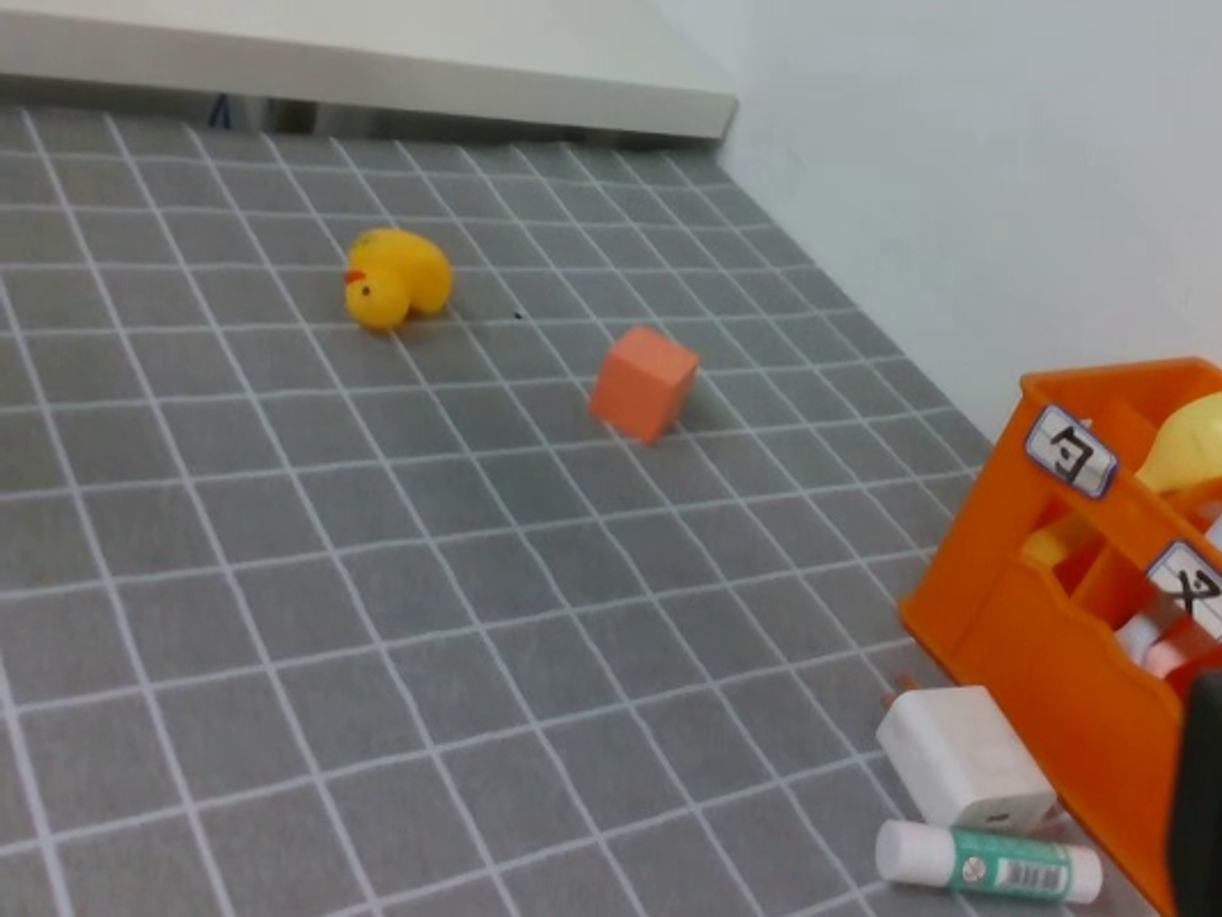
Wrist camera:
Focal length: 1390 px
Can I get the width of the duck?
2.0 inches
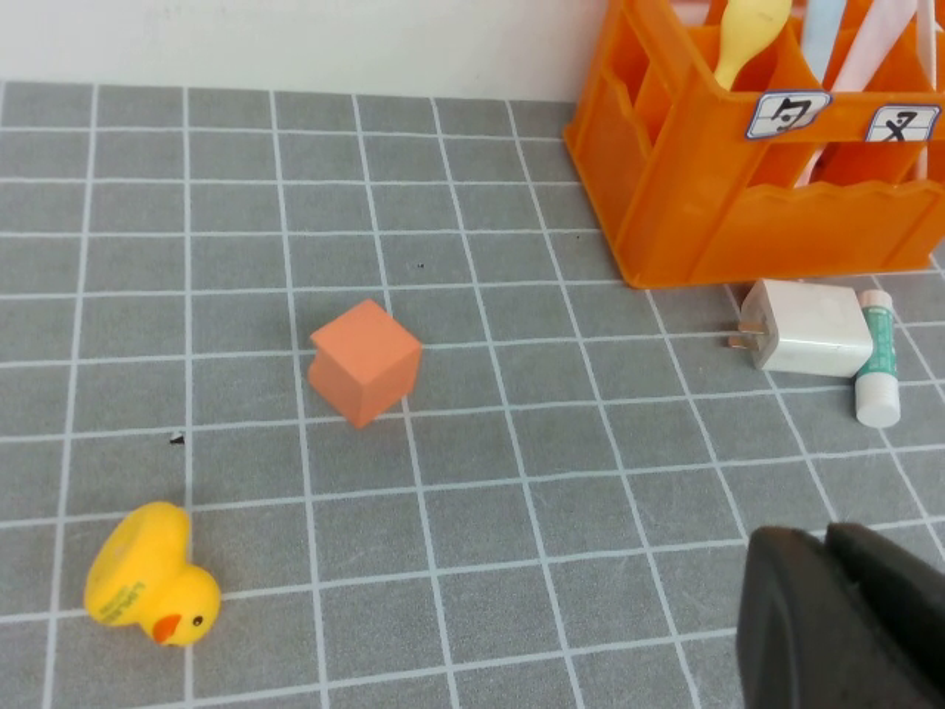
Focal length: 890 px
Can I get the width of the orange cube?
1.9 inches
